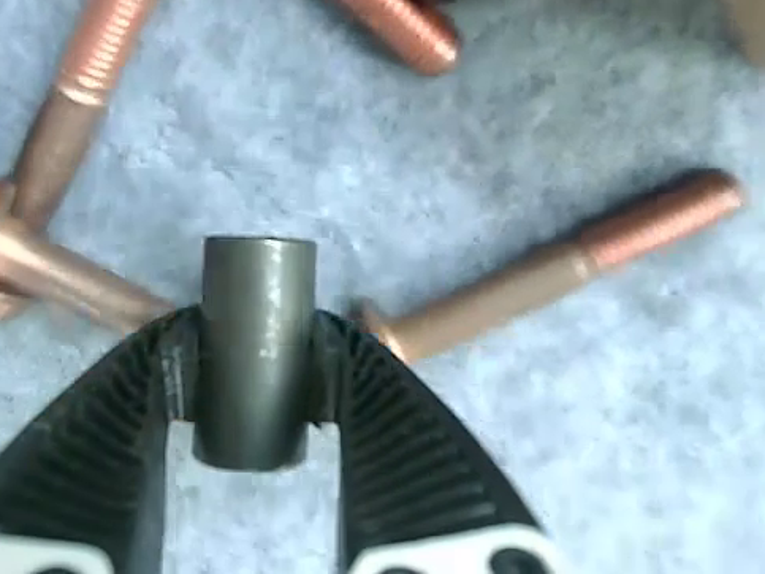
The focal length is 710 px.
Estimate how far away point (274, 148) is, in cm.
12.6
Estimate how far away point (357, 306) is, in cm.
14.0
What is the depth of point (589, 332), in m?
0.141
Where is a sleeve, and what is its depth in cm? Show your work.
Location: (257, 281)
Opposite edges: (248, 471), (262, 237)
Apparent size = sqrt((262 - 248)^2 + (471 - 237)^2) = 234 px
True size ≈ 3.7 cm
Depth = focal length * true size / apparent size = 710 * 3.7 / 234 = 11.2 cm
